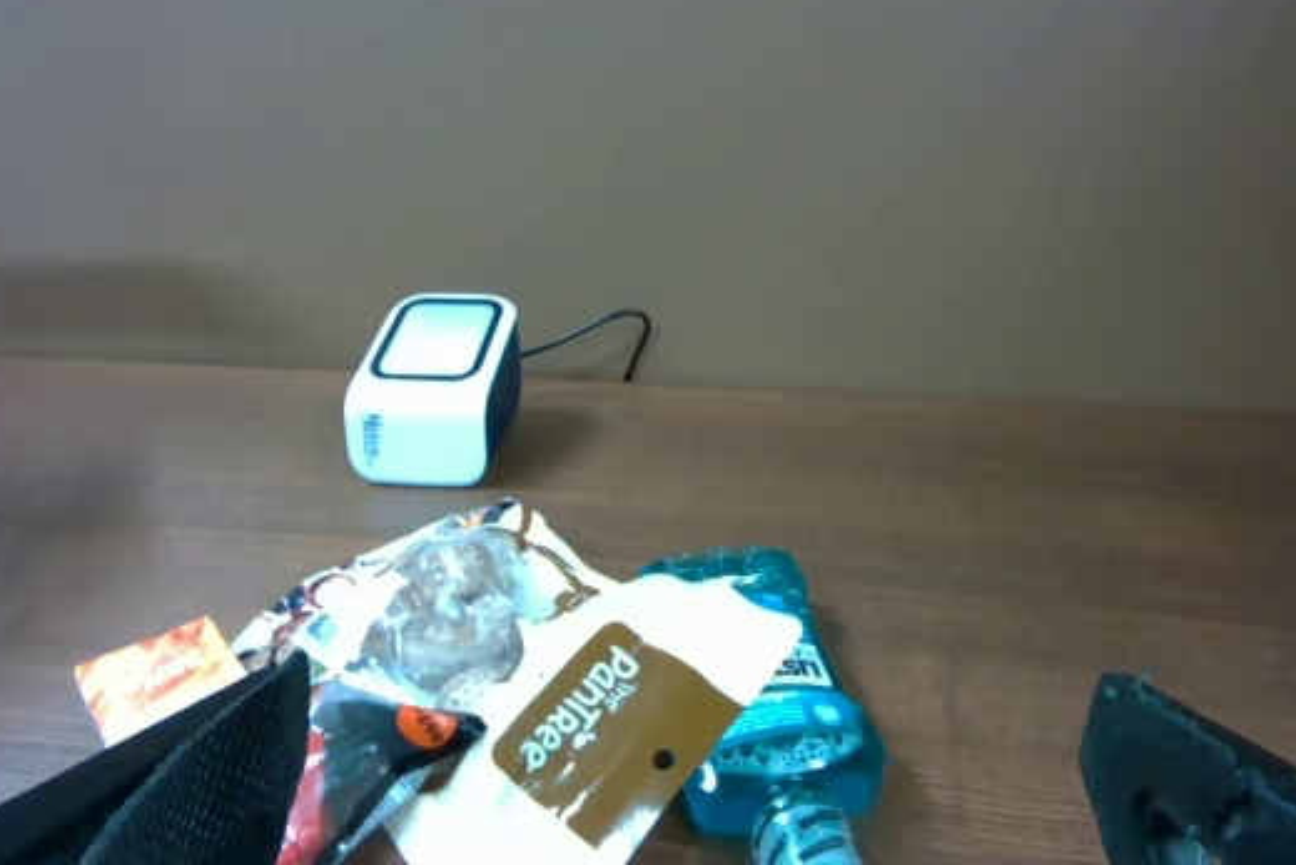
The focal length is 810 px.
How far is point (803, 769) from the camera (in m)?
0.272
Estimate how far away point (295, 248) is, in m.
0.629
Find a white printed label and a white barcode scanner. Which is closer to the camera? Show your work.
White printed label: pixel (806, 674), depth ≈ 30.4 cm
White barcode scanner: pixel (434, 390), depth ≈ 48.4 cm
Compare the depths: 30.4 < 48.4
Answer: white printed label
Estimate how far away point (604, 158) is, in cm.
56.8
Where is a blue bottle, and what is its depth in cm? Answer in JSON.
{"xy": [788, 776], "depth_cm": 26.9}
